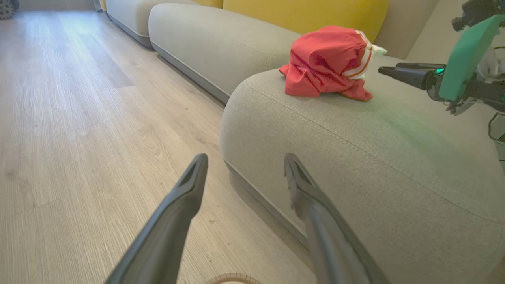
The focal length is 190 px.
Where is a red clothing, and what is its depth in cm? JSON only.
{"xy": [330, 56], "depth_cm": 33.2}
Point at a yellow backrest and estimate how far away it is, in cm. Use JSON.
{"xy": [302, 16], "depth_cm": 111.9}
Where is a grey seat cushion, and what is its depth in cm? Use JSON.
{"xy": [399, 159], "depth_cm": 28.3}
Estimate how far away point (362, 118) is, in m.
0.338
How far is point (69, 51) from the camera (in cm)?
126.4
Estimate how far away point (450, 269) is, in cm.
24.8
